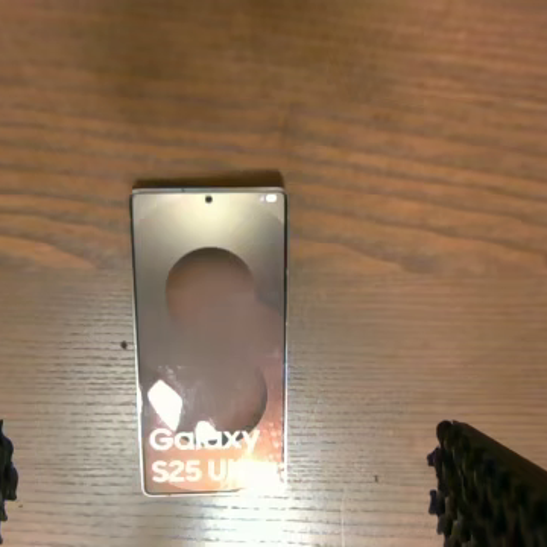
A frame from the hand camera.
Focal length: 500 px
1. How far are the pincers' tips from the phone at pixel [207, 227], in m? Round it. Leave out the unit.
0.15
